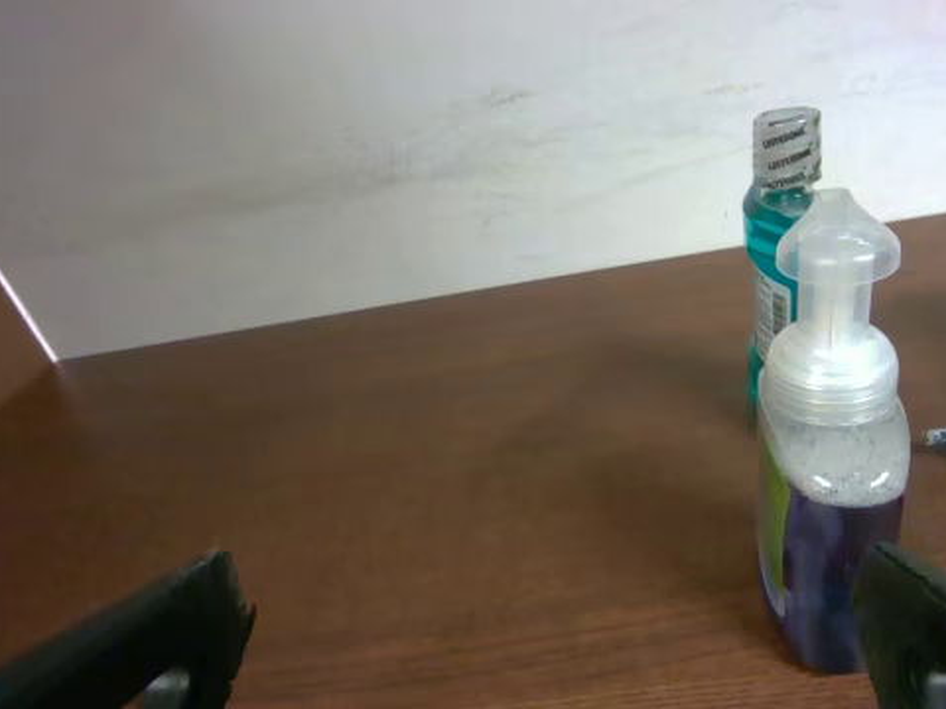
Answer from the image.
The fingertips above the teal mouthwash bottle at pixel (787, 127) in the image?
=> No.
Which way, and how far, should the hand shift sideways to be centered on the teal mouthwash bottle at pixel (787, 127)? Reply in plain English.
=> Something like 11.3 cm to the right.
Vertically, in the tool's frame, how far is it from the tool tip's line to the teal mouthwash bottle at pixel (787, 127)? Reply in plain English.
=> Moving 3.6 cm up aligns it.
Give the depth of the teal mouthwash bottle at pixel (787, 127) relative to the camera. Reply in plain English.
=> 31.0 cm, roughly.
